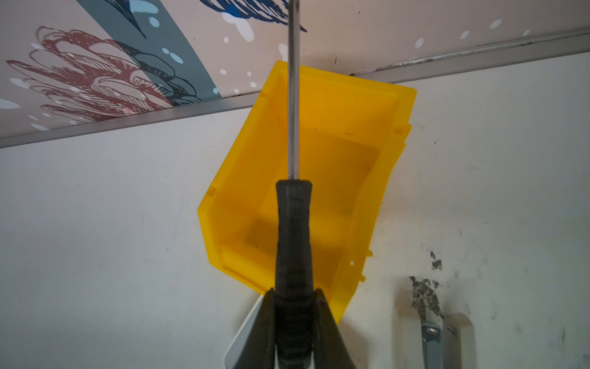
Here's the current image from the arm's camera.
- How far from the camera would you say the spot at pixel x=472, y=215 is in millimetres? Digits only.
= 187
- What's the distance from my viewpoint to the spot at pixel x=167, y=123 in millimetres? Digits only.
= 302
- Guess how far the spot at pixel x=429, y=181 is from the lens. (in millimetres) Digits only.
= 203
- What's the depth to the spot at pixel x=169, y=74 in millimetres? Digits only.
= 291
